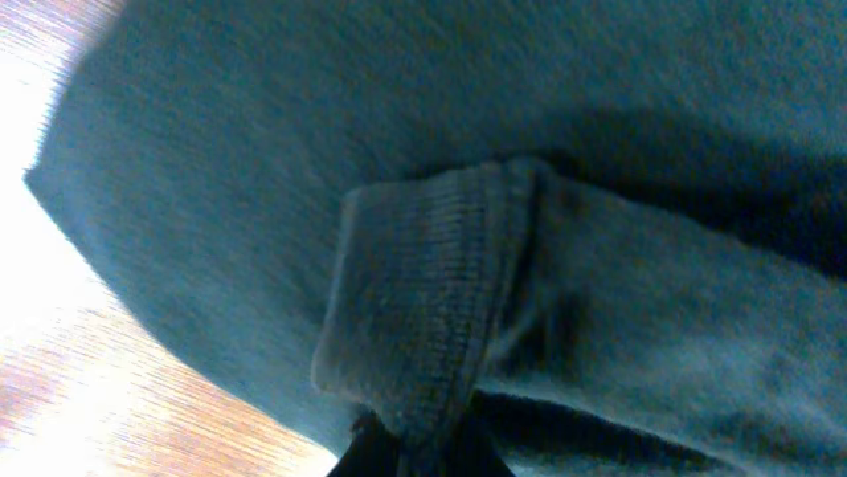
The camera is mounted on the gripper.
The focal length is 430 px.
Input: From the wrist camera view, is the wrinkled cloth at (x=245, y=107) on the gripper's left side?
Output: yes
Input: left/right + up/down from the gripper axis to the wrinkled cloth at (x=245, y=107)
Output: left by 4.7 centimetres; up by 5.5 centimetres
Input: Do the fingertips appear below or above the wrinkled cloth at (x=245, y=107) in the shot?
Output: below
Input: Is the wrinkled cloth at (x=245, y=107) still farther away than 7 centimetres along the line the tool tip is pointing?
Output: no
